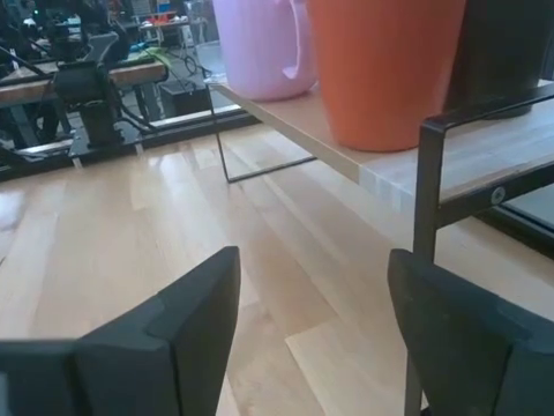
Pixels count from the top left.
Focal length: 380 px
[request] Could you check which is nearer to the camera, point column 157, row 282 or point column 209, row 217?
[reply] point column 157, row 282
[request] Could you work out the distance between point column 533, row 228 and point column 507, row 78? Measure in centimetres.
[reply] ~20.2 centimeters
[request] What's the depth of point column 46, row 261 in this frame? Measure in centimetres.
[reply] Estimated at 41.2 centimeters.
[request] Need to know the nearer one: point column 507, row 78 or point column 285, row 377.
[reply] I'd say point column 507, row 78.
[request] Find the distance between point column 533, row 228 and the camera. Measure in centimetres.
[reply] Looks like 34.1 centimeters.
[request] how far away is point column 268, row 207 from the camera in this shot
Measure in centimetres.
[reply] 45.6 centimeters from the camera.
